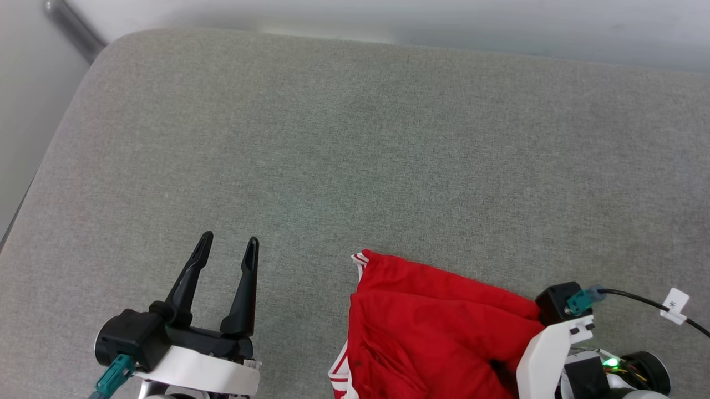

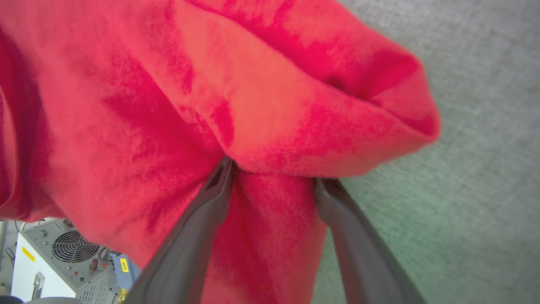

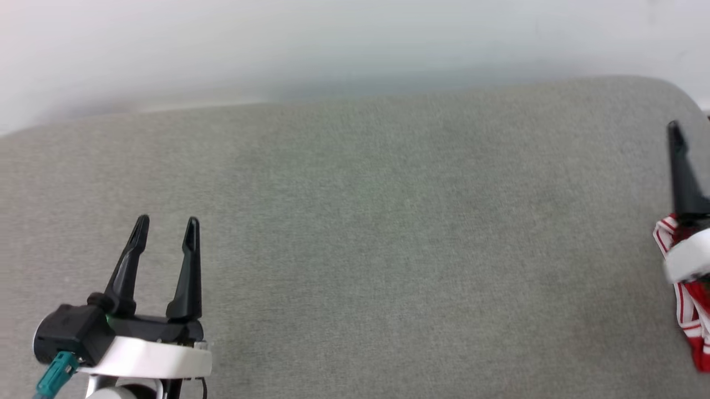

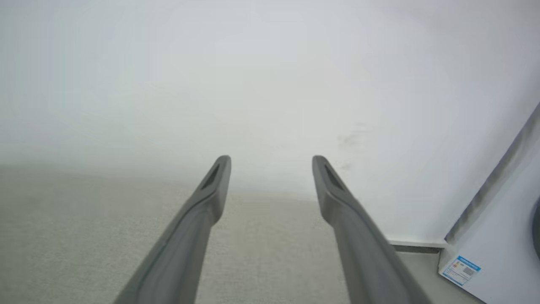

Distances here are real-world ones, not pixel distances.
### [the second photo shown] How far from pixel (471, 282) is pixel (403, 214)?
3.6 cm

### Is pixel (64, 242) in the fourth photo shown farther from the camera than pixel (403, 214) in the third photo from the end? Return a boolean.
true

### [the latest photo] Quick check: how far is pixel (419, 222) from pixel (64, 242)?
100.7 cm

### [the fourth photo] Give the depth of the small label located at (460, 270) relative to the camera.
66.0 cm

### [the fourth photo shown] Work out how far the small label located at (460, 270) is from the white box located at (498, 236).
17.5 cm

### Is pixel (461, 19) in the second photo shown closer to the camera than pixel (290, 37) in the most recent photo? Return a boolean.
true

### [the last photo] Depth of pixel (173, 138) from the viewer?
62.0 cm

